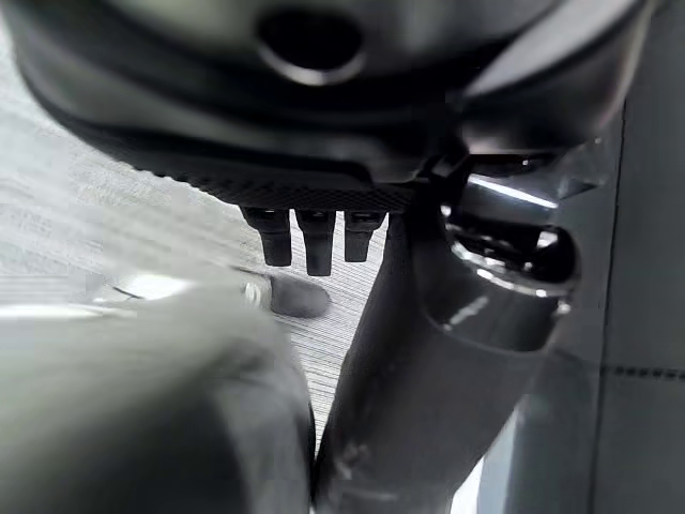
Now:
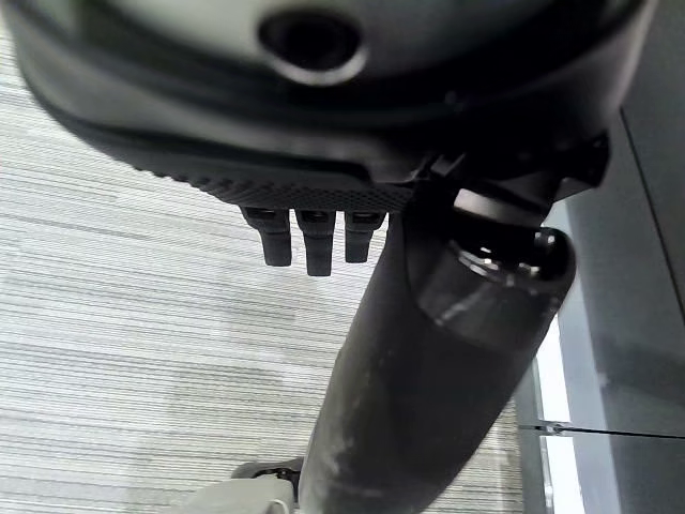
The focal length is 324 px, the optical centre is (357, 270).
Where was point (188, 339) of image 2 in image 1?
hidden
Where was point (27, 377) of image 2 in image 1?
[6, 146]
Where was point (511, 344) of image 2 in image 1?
on the gripper
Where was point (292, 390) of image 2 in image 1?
hidden
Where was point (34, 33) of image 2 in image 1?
on the gripper
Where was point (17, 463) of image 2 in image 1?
out of view
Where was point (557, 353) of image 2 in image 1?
hidden
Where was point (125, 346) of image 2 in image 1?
hidden
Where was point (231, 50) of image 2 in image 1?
on the gripper
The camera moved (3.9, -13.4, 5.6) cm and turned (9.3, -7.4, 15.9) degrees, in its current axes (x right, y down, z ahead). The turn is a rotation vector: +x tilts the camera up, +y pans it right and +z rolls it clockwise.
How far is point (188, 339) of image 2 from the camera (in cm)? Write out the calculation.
Match in image 1: hidden, so can't triangulate
Depth ≈ 59.6 cm
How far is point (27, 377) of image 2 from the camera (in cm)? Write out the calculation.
Match in image 1: (6, 146)
Lens distortion: too large to triangulate
Depth ≈ 53.3 cm
